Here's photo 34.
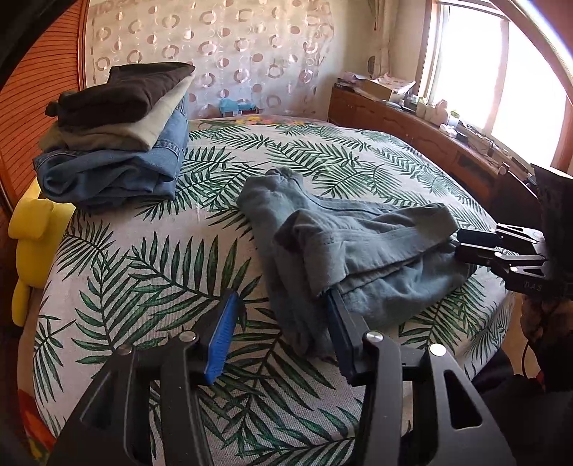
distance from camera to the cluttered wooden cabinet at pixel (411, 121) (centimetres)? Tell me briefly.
119.7 cm or so.

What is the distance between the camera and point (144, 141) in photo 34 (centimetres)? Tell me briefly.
Close to 15.2 cm.

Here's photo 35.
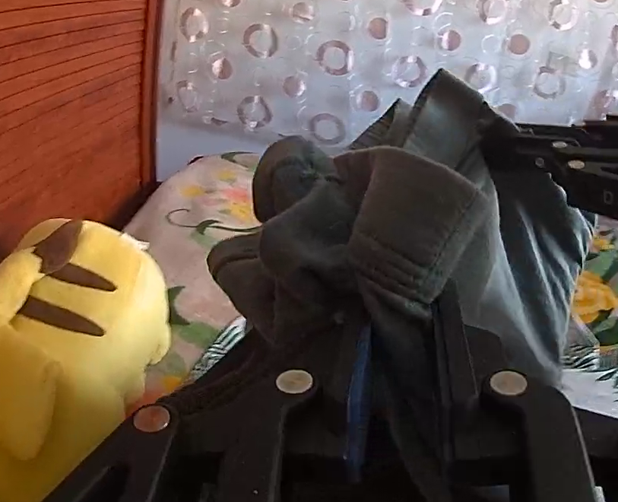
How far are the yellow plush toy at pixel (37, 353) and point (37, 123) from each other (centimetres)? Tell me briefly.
Looks like 40.8 cm.

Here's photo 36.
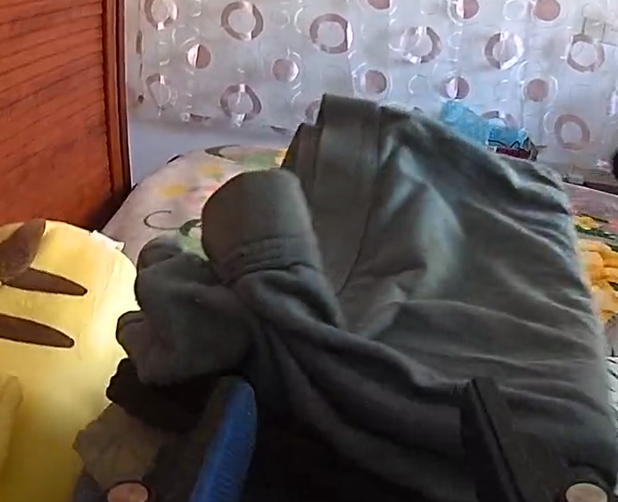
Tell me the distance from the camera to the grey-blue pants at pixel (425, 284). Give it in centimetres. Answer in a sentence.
The camera is 19.6 cm from the grey-blue pants at pixel (425, 284).

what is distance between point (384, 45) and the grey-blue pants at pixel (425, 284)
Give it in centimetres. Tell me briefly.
About 175.3 cm, straight-line.

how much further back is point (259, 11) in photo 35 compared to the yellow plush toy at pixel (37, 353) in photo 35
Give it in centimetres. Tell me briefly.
132.4 cm behind.

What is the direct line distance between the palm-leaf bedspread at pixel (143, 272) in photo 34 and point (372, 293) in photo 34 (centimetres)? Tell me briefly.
About 17.0 cm.

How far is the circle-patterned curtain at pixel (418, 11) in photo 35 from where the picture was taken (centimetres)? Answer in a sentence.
I'd say 162.8 cm.

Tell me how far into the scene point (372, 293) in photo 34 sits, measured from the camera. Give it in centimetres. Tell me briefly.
Estimated at 13.3 cm.

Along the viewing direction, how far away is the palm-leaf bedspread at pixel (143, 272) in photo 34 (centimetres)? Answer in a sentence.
The camera is 15.0 cm from the palm-leaf bedspread at pixel (143, 272) in photo 34.

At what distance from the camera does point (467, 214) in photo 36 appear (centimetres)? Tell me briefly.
Close to 24.0 cm.

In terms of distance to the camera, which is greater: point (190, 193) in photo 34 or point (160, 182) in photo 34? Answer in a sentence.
That would be point (190, 193) in photo 34.

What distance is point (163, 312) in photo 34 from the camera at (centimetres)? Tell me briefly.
13.1 cm or so.

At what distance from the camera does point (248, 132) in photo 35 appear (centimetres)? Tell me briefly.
Close to 194.5 cm.

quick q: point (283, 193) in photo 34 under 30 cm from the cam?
yes

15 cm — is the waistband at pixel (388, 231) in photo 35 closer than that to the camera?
yes

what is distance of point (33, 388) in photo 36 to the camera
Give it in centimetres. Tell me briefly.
About 39.2 cm from the camera.

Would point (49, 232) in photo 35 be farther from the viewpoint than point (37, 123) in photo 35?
no

